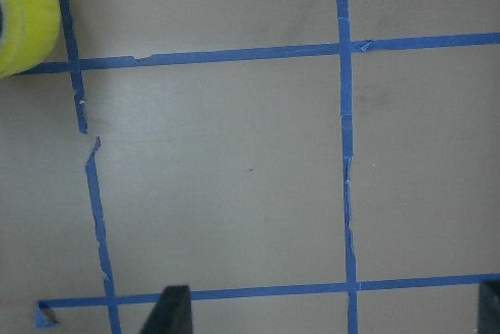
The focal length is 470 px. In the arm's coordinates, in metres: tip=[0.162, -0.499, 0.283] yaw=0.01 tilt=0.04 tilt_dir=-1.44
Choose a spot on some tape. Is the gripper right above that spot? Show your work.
Tape: at (13, 0)
Going straight down, the gripper lands at: (308, 137)
Error right in the picture ~ -0.214 m
Error up in the picture ~ 0.122 m
Picture right, in the arm's axes = (cos(yaw), sin(yaw)) = (cos(0.01), sin(0.01)) = (1.000, 0.010)
Picture up, in the arm's axes = (-sin(yaw), cos(yaw)) = (-0.010, 1.000)
Move = error right * picture right + error up * picture up = -0.214 * (1.000, 0.010) + 0.122 * (-0.010, 1.000) = (-0.215, 0.120) m
Goal = tip + move = (0.162, -0.499) + (-0.215, 0.120) = (-0.053, -0.379) m
Length of the move = sqrt((-0.215)**2 + 0.120**2) = 0.246 m
Lined up (within 0.02 m)? 0.246 >= 0.02, so no
